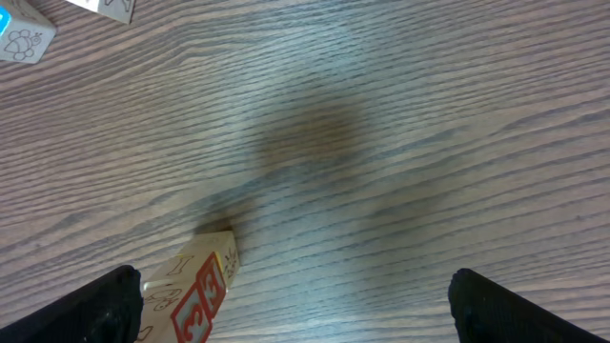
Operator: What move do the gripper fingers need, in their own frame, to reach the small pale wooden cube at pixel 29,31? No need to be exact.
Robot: left by 0.16 metres, up by 0.07 metres, forward by 0.13 metres
